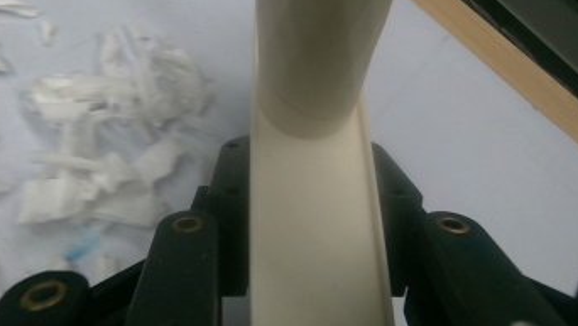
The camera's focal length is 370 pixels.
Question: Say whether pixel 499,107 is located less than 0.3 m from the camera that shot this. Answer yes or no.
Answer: Yes

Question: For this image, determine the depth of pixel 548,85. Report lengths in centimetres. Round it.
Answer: 32

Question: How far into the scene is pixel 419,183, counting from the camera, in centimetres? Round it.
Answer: 20

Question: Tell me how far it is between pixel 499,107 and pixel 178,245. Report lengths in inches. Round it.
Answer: 10

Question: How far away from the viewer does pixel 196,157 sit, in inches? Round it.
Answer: 6

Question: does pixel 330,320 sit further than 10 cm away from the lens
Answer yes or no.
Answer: No

